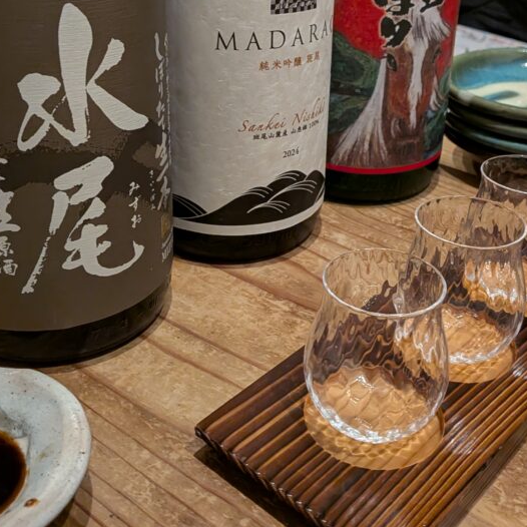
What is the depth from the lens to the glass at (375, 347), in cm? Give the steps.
Edge pixels: (375, 248), (375, 444)
Physical size across the line of sight ≈ 6.9 cm
Size in pixels = 444 − 248 = 196 px
Focal length ≈ 710 px
Depth = focal length × physical size / size in pixels = 710 × 6.9 / 196 = 25.0 cm
